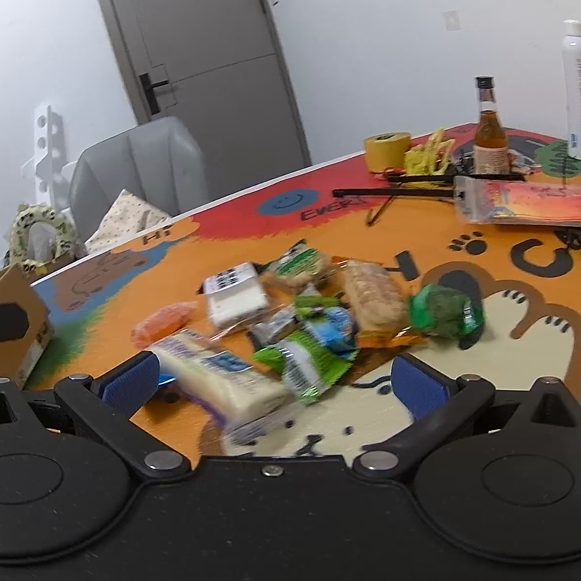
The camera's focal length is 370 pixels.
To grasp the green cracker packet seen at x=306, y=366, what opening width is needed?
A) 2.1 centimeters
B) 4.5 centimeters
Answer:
B
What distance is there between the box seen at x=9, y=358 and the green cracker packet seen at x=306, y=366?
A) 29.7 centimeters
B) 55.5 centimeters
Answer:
A
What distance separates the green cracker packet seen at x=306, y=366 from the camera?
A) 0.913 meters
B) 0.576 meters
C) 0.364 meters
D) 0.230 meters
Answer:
D
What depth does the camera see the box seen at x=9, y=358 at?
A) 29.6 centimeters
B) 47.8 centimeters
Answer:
A
